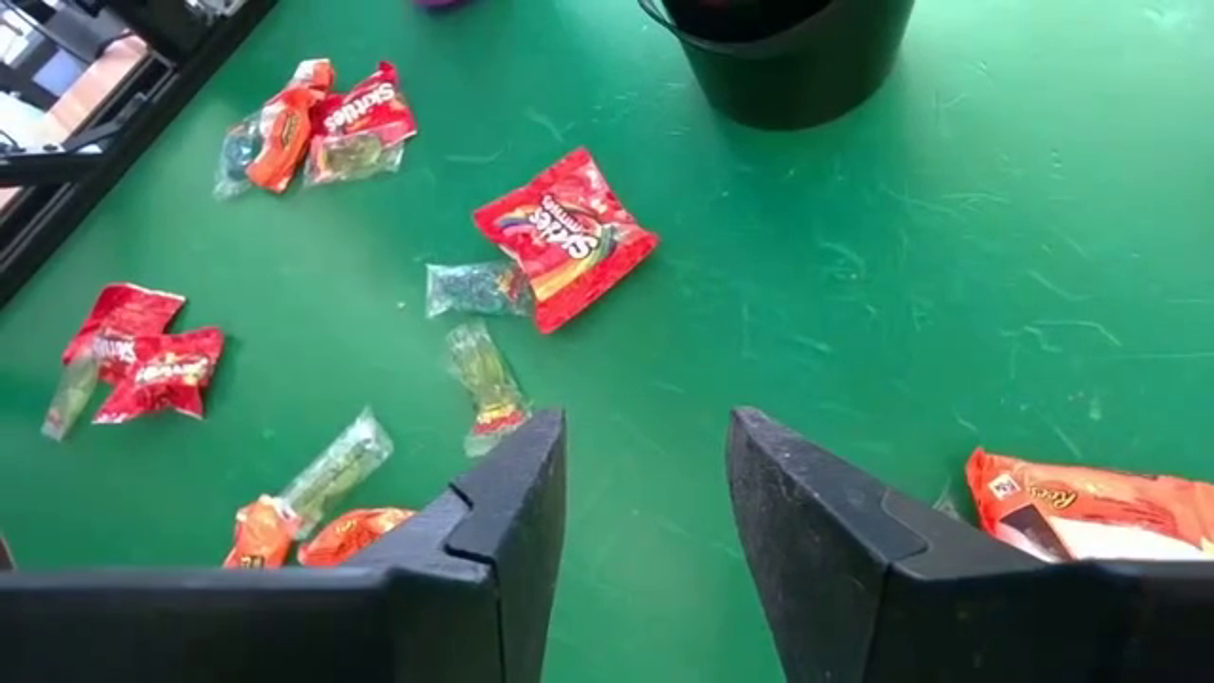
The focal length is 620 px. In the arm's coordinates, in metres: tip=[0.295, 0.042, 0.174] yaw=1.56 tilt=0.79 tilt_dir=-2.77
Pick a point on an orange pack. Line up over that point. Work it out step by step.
Orange pack: at (1099, 503)
Spot straight below the gripper: (775, 518)
Gap right in the image ≈ 0.117 m
Gap up in the image ≈ 0.001 m
Image right, in the arm's axes = (cos(yaw), sin(yaw)) = (cos(1.56), sin(1.56)) = (0.011, 1.000)
Image up, in the arm's axes = (-sin(yaw), cos(yaw)) = (-1.000, 0.011)
Move = gap right × image right + gap up × image up = 0.117 × (0.011, 1.000) + 0.001 × (-1.000, 0.011) = (0.000, 0.117) m
Target = tip + move = (0.295, 0.042) + (0.000, 0.117) = (0.295, 0.159) m
Length of the move = √(0.000² + 0.117²) = 0.117 m
Lined up before the move (within 0.02 m)? 0.117 ≥ 0.02, so no
